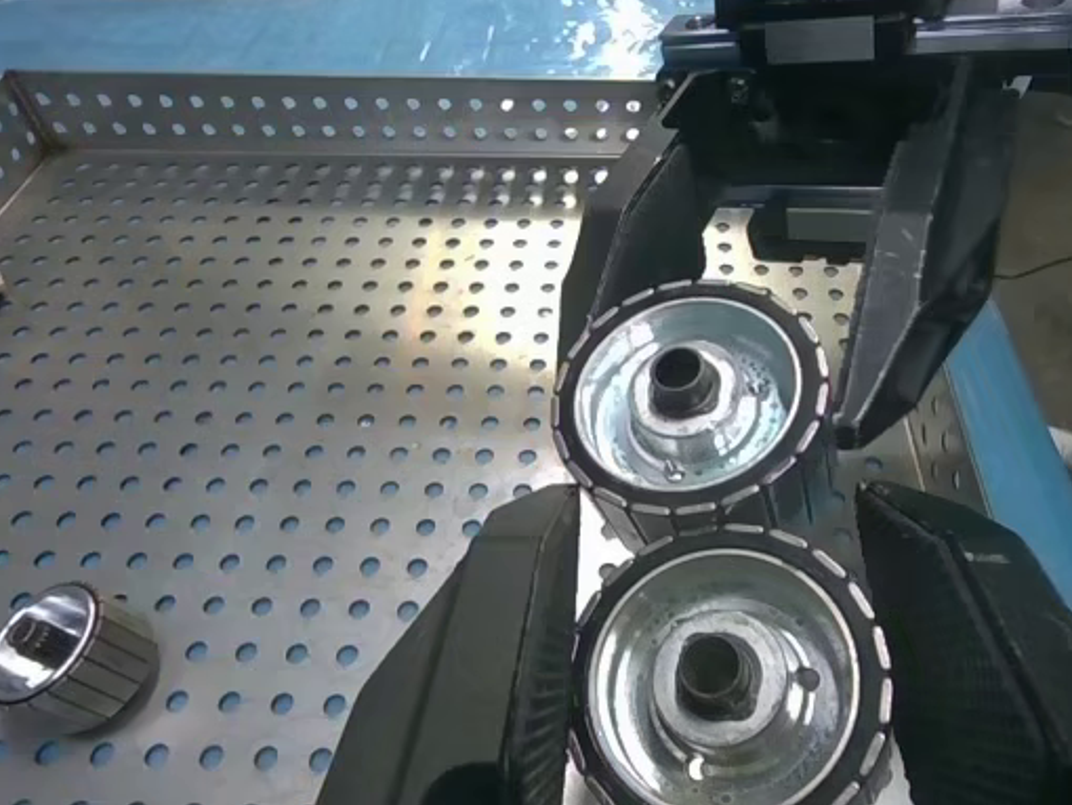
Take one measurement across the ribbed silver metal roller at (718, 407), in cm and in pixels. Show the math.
Real size ≈ 3.9 cm
Opposite edges: (553, 425), (829, 396)
Size in the image = √((829 − 553)² + (425 − 396)²) = 278 px
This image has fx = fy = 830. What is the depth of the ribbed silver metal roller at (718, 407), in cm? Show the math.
Depth = focal length × real size / size in the image = 830 × 3.9 / 278 = 11.6 cm
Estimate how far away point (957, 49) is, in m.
0.142
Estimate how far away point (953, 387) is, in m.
0.271
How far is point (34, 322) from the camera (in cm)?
32.3
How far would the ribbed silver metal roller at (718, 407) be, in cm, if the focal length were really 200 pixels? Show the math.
Depth = focal length × real size / size in the image = 200 × 3.9 / 278 = 2.8 cm
